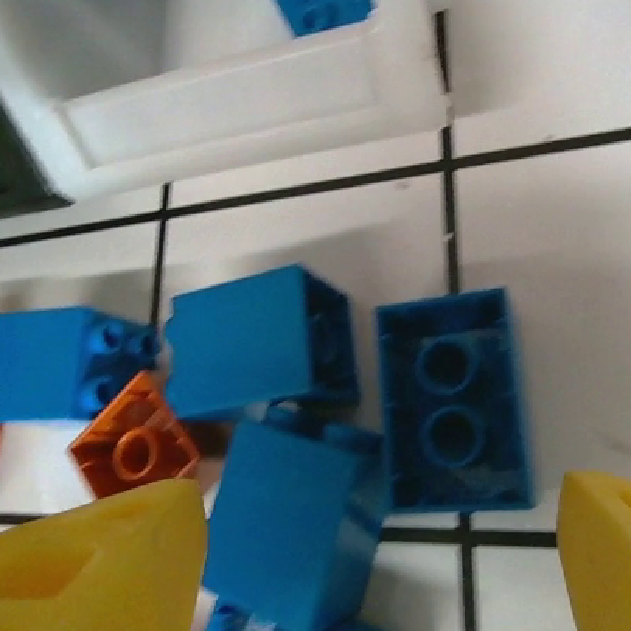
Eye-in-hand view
[request] If the arm was aimed at the blue lego at (453, 400) but stopped at the blue brick at (263, 338), on which side of its target did it miss, right or left? Return JSON.
[reply] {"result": "left"}
[request] If you rotated the image a full 360 degrees, which side of the blue lego at (453, 400) would the blue brick at (263, 338) be on, left or right? Return JSON.
[reply] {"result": "left"}
